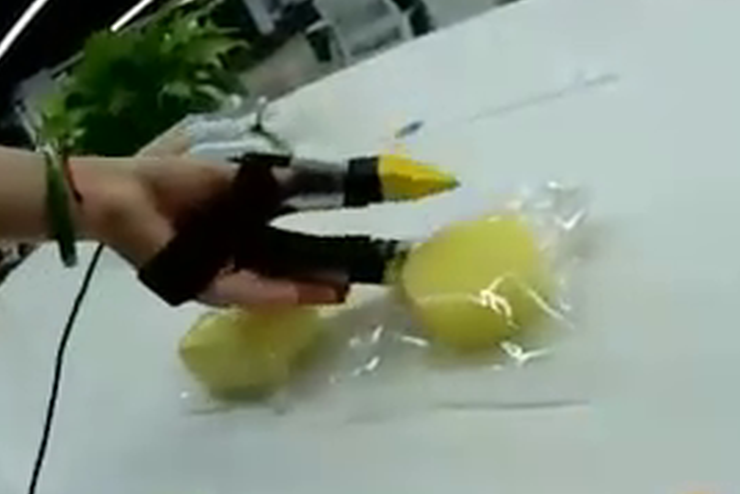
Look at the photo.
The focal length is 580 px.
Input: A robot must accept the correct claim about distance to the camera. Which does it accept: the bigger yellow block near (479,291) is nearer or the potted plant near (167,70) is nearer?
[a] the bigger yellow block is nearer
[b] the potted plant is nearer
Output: a
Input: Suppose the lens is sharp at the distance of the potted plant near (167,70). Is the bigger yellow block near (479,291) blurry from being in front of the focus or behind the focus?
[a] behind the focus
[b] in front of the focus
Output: b
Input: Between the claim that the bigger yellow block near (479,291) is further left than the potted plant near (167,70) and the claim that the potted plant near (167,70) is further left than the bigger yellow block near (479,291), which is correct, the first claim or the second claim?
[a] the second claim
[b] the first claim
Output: a
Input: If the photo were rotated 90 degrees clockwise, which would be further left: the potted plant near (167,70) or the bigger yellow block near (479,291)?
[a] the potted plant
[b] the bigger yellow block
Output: b
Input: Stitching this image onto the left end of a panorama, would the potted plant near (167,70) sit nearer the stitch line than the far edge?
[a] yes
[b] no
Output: b
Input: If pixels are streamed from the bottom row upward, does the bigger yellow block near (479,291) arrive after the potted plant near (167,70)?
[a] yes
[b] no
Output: b
